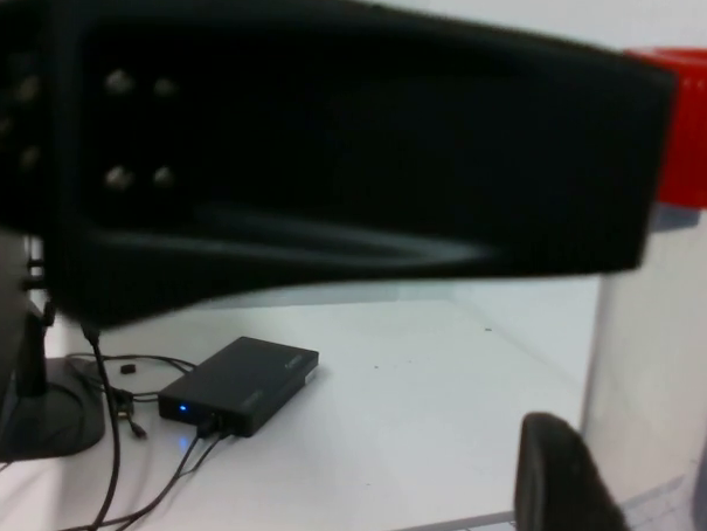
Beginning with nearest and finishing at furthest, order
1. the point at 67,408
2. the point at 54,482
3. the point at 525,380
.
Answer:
1. the point at 54,482
2. the point at 67,408
3. the point at 525,380

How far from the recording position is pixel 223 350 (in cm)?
77.0

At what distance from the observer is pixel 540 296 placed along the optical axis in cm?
89.3

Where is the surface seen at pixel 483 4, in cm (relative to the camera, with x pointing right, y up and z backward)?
(15.9, 32.1, -87.3)

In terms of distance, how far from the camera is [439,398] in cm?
74.2

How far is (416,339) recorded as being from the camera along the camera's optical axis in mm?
891

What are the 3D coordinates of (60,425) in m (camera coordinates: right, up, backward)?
(-0.264, -0.144, -0.640)

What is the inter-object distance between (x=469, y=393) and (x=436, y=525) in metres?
0.231

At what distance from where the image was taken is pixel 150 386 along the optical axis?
2.425 feet

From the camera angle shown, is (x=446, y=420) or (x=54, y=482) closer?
(x=54, y=482)

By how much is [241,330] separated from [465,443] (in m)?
0.351

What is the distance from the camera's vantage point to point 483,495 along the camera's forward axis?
58.1 cm

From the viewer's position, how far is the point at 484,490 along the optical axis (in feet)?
1.931

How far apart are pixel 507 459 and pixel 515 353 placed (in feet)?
0.806

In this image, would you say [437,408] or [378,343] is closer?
[437,408]

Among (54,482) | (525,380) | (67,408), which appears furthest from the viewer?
(525,380)

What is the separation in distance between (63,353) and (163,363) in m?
0.105

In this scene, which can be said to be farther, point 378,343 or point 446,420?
point 378,343

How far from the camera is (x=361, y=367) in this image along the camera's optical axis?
80.3cm

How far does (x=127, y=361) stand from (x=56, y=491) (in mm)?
246

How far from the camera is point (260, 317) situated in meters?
0.941

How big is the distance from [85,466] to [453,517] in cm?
30.5

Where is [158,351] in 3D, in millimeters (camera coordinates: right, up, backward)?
(-227, -100, -822)
